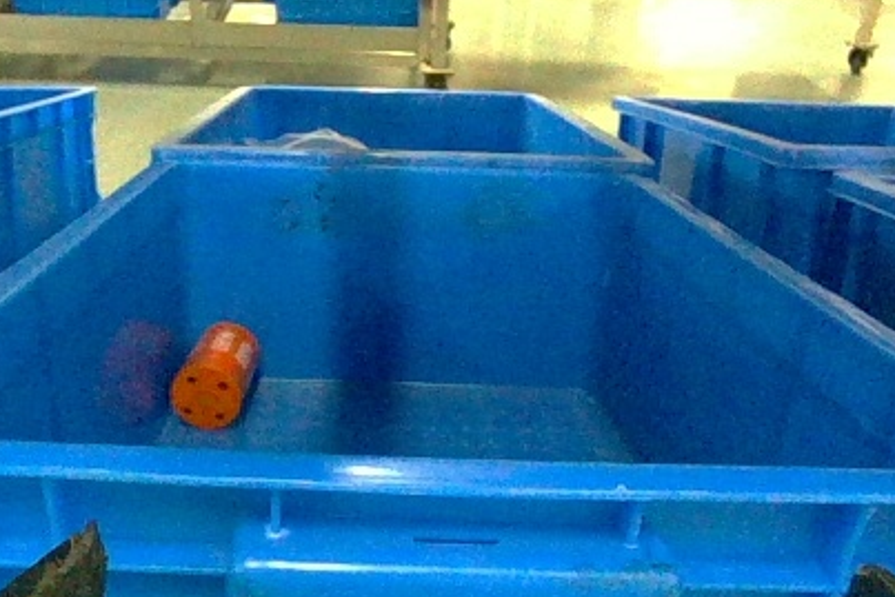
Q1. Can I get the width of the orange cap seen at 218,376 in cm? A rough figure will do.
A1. 4cm.

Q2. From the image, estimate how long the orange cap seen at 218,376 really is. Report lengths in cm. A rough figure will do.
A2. 8cm.

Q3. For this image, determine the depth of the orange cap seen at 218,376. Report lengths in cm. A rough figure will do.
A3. 55cm.

